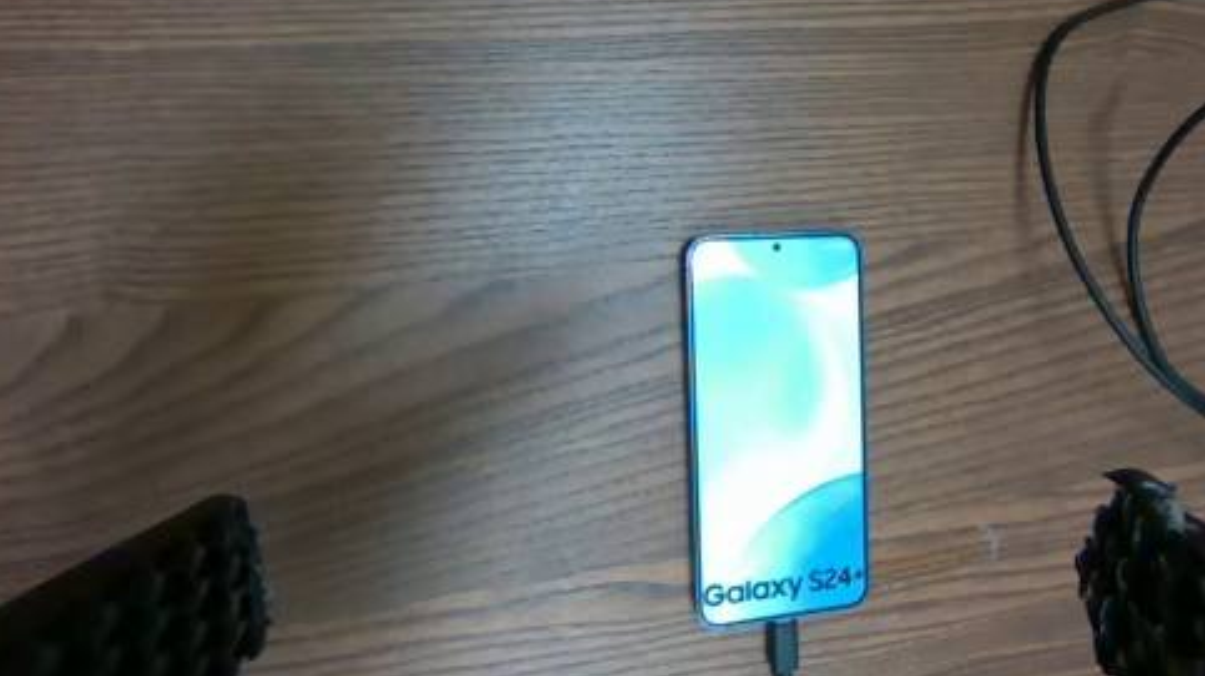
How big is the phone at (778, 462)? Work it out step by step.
Physical size ≈ 15.6 cm
Edge pixels: (771, 236), (783, 617)
Size in pixels = √((783 - 771)² + (617 - 236)²) = 381 px
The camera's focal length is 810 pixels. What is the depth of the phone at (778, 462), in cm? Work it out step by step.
Distance = focal length · physical size / size in pixels = 810 · 15.6 / 381 = 33.2 cm
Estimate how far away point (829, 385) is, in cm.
33.5
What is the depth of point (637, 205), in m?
0.323
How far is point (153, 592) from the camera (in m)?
0.079
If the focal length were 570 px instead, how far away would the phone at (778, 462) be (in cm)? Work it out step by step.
Distance = focal length · physical size / size in pixels = 570 · 15.6 / 381 = 23.3 cm
